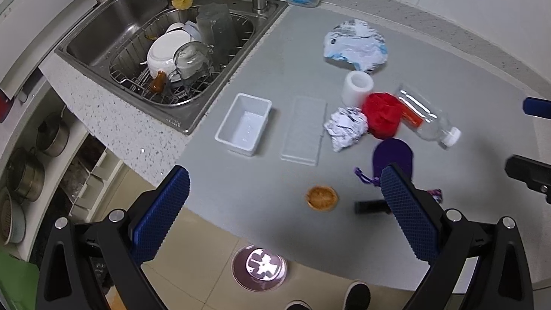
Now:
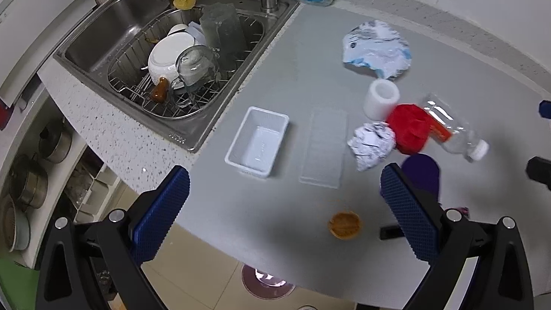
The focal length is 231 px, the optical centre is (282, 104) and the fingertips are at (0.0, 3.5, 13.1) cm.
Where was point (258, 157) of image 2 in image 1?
[244, 137]
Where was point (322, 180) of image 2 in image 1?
[301, 157]
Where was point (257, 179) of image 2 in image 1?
[243, 157]
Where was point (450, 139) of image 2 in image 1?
[423, 126]
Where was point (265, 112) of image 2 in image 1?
[251, 98]
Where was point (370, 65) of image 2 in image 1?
[347, 59]
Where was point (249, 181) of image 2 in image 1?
[236, 158]
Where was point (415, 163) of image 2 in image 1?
[388, 147]
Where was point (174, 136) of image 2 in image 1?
[170, 120]
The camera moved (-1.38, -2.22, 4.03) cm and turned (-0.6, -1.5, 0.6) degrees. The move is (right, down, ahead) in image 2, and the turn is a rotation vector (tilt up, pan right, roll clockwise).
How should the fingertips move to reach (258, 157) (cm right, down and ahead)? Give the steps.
Same point in image 1: (244, 137)
Lens distortion: small
With the camera's turn undone = (244, 137) rotated by (0.6, 1.5, -0.6) degrees = (251, 135)
Disparity in y = 135 - 157 = -22 px
Pixels from centre = 135 - 104 = 31 px
Depth = (focal length * move down - pixels from centre * move ahead) / disparity = (231 * (-2.22) - 31 * 4.03) / (-22) = (-512.82 - 124.93) / (-22) = -637.75 / (-22) = 29.0 cm
Right of the camera ≈ -3.1 cm
Down from the camera ≈ 6.8 cm
From the fingertips = (right, down, depth) - fingertips = (-3.1, 6.8, 29.0) - (0.0, 3.5, 13.1) = (-3.1, 3.3, 15.9) cm
Is that point where the fingertips would close? no
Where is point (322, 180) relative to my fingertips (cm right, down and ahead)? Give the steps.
Same point in image 1: (301, 157)
Lens distortion: too large to triangulate
Depth ≈ 26.5 cm
Right of the camera ≈ 4.8 cm
Down from the camera ≈ 9.1 cm
From the fingertips = (right, down, depth) - fingertips = (4.8, 9.1, 26.5) - (0.0, 3.5, 13.1) = (4.8, 5.6, 13.4) cm
Is that point where the fingertips would close? no
